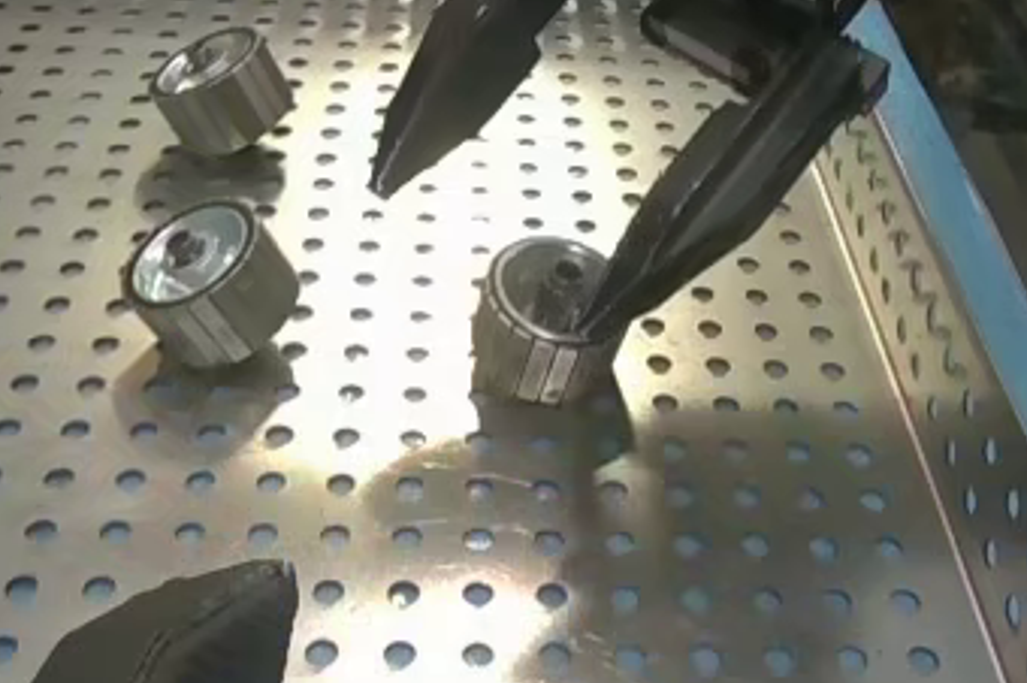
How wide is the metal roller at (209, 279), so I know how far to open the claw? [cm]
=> Approximately 3.3 centimeters.
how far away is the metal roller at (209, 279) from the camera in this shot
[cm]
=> I'd estimate 26.2 centimeters.
